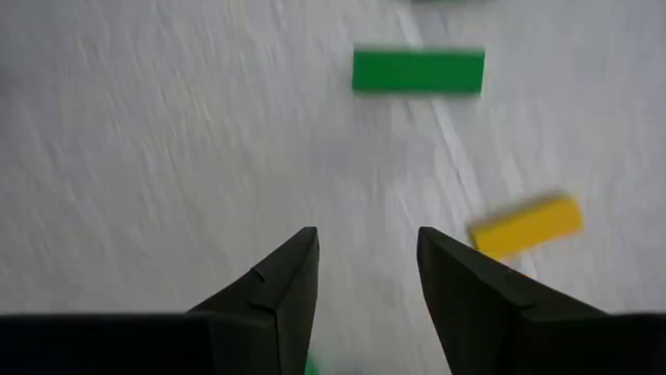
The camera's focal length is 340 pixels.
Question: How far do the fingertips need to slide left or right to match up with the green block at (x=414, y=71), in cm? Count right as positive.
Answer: 4.8

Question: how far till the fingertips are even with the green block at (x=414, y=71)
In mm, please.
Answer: 159

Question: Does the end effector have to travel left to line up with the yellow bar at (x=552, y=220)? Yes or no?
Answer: No

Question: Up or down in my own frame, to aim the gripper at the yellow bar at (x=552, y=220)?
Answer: down

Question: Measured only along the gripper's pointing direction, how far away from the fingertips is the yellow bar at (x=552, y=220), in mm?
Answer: 127

